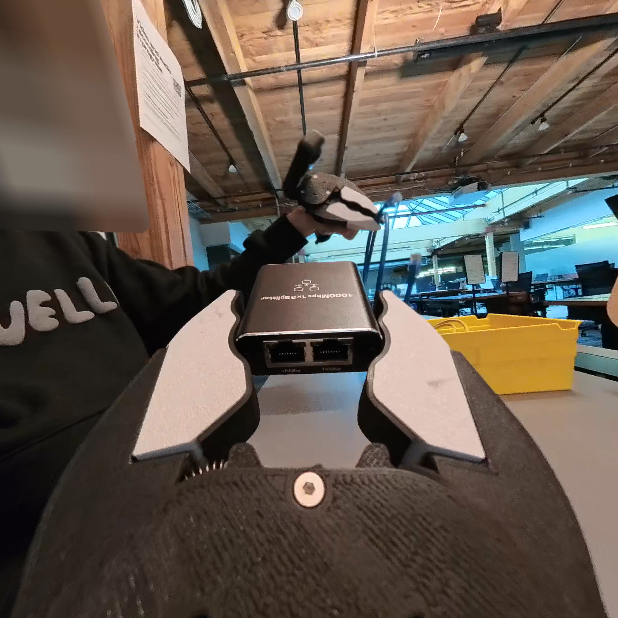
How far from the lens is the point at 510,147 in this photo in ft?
16.16

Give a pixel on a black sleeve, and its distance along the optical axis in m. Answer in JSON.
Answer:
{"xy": [200, 287], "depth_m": 0.531}

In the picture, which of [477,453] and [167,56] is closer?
[477,453]

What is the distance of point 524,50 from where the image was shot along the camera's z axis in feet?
9.52

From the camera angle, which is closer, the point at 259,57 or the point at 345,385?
the point at 345,385

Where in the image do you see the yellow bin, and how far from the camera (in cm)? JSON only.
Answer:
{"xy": [501, 348], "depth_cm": 37.7}

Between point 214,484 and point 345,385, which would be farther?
point 345,385

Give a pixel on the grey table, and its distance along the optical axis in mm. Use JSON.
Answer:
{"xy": [548, 431], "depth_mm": 286}

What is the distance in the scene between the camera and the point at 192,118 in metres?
3.38

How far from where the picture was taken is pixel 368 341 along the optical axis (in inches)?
3.69

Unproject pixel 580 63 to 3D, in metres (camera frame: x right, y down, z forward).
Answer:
(2.973, -2.691, 2.843)

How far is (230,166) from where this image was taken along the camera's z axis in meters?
4.54

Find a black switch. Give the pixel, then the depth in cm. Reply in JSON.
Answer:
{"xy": [307, 311], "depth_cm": 10.3}

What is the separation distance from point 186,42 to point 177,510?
11.899 feet

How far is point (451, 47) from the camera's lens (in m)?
2.32

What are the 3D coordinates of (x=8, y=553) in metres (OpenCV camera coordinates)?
(-0.197, 0.160, 0.170)

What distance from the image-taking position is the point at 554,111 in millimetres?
4010

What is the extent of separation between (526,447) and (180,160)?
1.22 m

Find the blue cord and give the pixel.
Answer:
(386, 234)

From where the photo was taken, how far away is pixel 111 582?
0.04 metres

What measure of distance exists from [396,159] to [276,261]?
5.53 meters

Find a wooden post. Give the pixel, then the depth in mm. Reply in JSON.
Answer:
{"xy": [160, 200], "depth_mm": 839}

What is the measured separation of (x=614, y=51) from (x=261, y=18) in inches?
160.01
